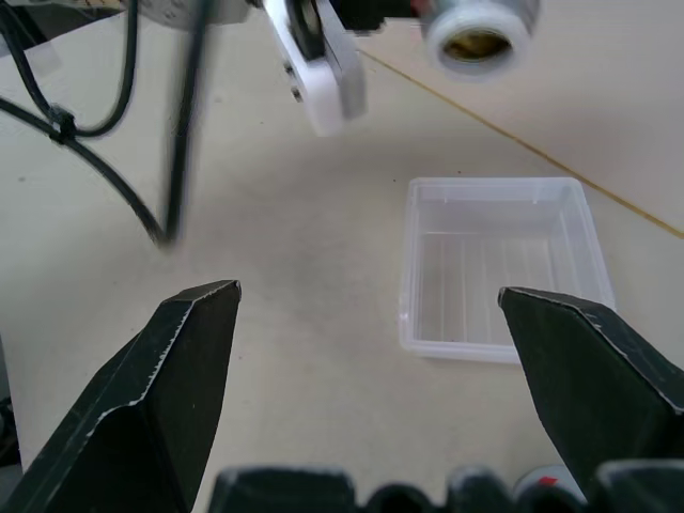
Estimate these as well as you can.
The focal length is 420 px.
> Can you see the box? (Y/N)
Y
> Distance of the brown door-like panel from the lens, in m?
There isn't a brown door-like panel in this view.
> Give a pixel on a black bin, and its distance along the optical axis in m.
I don't see any black bin in this image.
